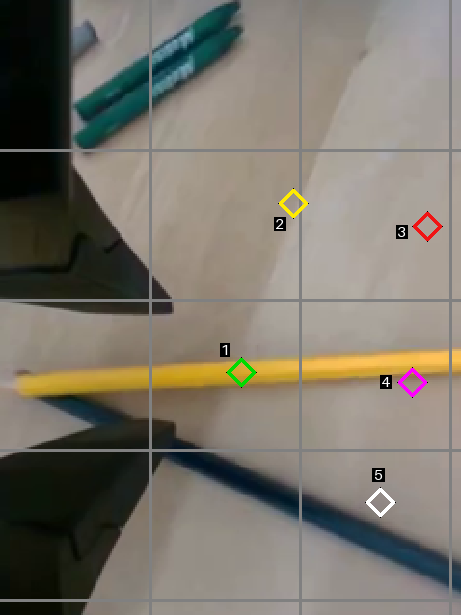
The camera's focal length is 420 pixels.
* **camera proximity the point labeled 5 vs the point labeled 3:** The point labeled 5.
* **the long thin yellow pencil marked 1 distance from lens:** 0.128 metres.
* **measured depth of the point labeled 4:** 0.127 metres.
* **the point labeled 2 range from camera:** 0.157 metres.
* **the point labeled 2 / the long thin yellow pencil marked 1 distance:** 0.069 metres.
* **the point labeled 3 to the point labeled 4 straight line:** 0.055 metres.
